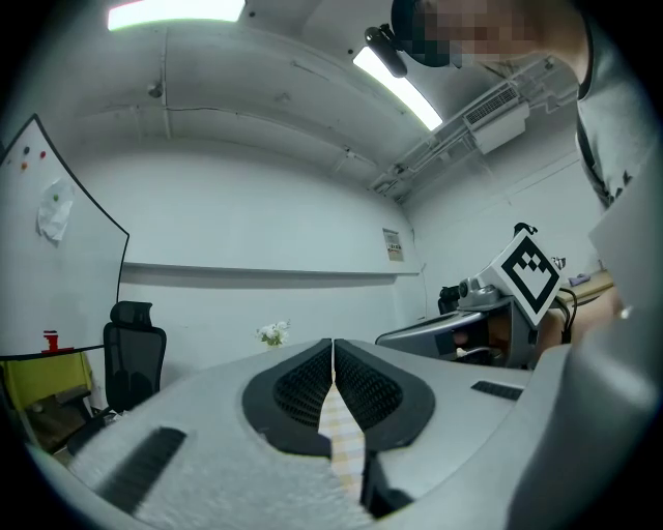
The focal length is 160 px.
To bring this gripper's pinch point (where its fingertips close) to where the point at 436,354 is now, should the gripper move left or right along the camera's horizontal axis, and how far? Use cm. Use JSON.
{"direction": "right", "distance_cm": 8.6}

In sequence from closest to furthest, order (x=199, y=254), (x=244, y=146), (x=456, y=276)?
1. (x=199, y=254)
2. (x=244, y=146)
3. (x=456, y=276)

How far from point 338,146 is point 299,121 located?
606 mm

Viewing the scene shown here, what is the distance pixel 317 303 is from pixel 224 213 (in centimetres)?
133.1

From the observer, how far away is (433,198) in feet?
8.380

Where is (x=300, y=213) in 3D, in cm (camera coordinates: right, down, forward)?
(-35.2, -57.2, 175.5)

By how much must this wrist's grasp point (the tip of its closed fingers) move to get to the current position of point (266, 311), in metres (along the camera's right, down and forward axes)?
(-0.621, 0.409, 1.280)

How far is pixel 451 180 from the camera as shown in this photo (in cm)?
223.1

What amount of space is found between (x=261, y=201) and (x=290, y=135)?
102.7 centimetres

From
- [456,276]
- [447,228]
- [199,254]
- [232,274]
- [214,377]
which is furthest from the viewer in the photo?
[447,228]

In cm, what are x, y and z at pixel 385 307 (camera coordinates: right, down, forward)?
(79.4, 66.0, 215.2)

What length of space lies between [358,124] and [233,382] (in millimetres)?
2629

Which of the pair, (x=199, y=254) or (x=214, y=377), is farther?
(x=199, y=254)

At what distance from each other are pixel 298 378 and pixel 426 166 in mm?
3623

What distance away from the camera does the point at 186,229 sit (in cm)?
109.0

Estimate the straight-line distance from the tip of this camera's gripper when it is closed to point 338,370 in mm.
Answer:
26

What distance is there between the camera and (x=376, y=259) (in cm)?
219.0

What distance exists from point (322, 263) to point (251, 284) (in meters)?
0.769

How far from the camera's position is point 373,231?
234.9cm

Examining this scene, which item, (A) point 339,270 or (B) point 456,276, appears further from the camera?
(B) point 456,276

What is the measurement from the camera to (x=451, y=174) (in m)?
2.223

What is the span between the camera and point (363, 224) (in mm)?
2271

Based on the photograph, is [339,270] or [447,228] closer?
[339,270]

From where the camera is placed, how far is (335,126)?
1.751 metres

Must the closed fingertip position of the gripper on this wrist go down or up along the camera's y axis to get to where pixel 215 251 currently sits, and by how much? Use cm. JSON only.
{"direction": "up", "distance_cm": 15.6}

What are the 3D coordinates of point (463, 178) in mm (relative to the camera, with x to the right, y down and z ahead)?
(2294, -1464, 2029)

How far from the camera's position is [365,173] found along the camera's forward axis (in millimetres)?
2466
